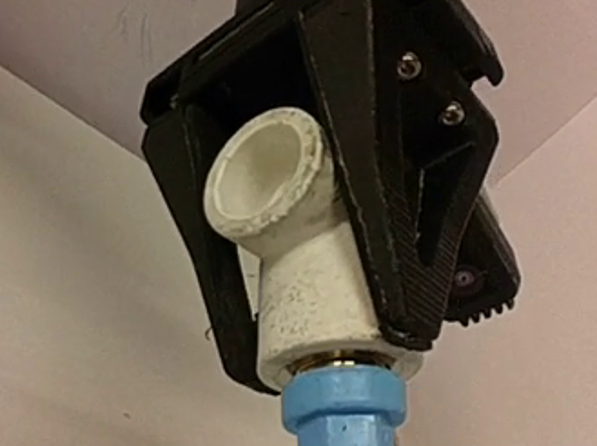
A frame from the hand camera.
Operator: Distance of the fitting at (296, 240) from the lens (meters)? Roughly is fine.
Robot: 0.13
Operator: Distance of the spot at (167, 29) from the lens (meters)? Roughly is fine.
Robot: 0.62
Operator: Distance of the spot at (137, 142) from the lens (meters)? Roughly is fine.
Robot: 0.70
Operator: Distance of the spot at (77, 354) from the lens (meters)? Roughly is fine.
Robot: 0.43
